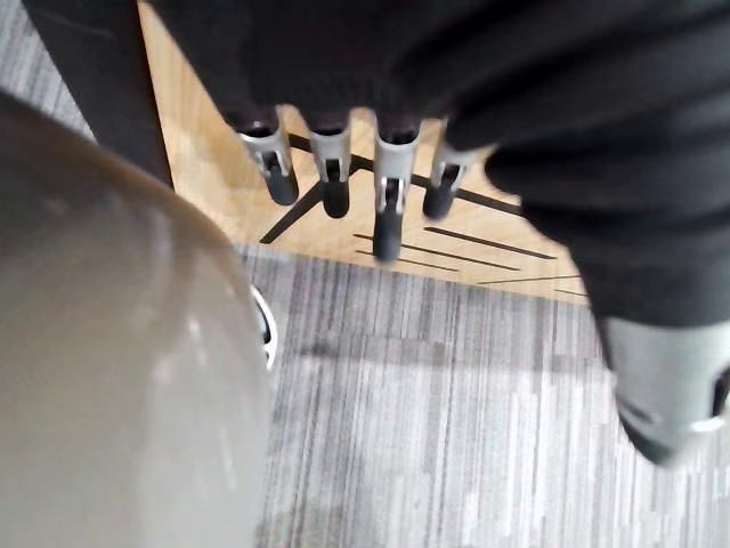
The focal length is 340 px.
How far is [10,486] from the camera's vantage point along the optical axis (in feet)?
0.23

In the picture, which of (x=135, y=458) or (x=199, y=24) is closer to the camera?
(x=199, y=24)

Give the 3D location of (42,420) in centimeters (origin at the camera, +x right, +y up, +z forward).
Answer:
(-7.6, -3.1, 7.8)

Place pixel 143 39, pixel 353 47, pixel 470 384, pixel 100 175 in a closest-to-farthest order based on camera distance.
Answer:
pixel 353 47
pixel 100 175
pixel 143 39
pixel 470 384

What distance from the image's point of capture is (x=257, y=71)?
7.0cm

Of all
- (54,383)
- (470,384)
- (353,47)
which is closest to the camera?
(353,47)

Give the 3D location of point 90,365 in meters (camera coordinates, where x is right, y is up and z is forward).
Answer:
(-0.074, -0.021, 0.090)

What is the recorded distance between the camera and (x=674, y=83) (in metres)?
0.04

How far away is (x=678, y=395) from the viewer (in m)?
0.09

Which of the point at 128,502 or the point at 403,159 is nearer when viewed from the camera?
the point at 128,502

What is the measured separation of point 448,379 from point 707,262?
817mm

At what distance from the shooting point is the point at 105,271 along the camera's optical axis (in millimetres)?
100

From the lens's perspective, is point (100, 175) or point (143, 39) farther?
point (143, 39)

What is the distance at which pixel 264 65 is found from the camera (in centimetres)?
6.9

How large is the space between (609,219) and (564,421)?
3.450 feet

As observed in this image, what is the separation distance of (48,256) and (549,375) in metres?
1.03

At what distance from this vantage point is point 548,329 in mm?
931

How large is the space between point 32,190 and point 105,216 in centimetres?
1.7

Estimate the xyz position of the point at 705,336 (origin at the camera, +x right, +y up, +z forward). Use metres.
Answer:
(0.067, -0.010, 0.070)

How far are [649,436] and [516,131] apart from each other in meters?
0.10

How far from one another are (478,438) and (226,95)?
0.92 metres

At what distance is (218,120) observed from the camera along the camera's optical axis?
0.20 m

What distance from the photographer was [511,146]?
0.06m
